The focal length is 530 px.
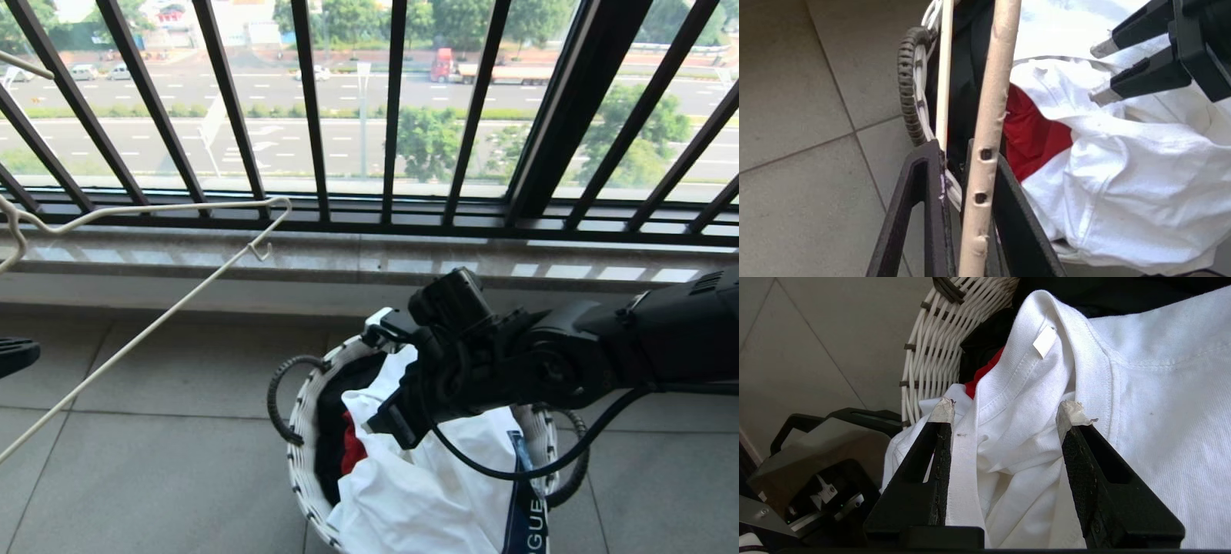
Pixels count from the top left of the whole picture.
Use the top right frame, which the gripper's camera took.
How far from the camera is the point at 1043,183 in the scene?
19.56 inches

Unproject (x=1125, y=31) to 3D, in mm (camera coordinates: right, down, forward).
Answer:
(104, -81, 432)

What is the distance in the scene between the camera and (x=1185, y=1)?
355 mm

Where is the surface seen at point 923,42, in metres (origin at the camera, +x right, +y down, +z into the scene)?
(-0.059, -0.089, 0.496)

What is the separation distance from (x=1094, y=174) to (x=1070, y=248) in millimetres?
93

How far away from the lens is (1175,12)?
36.2cm

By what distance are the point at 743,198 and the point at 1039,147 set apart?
452 mm

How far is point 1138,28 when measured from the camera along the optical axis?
1.383 ft

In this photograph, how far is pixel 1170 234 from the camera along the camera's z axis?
0.463m

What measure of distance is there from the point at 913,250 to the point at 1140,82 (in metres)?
0.470

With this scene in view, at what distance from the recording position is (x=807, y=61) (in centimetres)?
78.7

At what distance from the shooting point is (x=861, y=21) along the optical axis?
2.715ft

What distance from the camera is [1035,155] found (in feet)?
1.695

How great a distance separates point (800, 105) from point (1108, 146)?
19.59 inches

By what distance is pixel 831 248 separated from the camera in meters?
0.745

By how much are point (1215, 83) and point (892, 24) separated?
58.7 centimetres

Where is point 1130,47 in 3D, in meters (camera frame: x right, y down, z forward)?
(0.120, -0.076, 0.480)

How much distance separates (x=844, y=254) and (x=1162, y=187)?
477 mm
